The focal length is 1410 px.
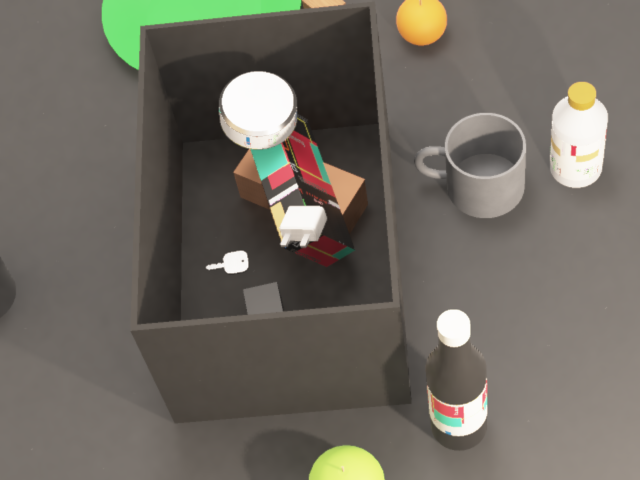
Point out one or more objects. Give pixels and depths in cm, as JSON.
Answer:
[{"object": "mug", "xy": [483, 157], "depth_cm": 167.1}, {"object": "plug", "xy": [302, 225], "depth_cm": 146.6}]

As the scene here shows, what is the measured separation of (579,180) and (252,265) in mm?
391

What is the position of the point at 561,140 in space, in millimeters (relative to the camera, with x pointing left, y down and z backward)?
(-271, -112, -1575)

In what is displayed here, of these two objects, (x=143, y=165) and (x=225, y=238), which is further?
(x=225, y=238)

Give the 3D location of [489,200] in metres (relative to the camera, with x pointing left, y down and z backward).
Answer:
(-0.193, -0.045, -1.599)

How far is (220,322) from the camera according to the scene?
4.416 ft

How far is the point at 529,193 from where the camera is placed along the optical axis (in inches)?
64.69

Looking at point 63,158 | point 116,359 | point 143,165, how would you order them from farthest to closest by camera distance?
point 63,158 > point 116,359 > point 143,165

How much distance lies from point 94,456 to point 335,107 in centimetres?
49.9

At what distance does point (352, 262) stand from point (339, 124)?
0.631 ft

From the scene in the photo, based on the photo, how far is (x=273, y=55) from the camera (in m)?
1.59

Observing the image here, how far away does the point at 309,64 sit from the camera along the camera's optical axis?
161.1cm

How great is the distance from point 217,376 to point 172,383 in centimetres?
4.9

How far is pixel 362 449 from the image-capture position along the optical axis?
4.733 ft

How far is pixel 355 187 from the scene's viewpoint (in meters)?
1.61

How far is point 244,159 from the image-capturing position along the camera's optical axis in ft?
5.39

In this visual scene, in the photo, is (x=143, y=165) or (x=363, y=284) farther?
(x=363, y=284)

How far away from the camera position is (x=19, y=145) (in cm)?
176.0
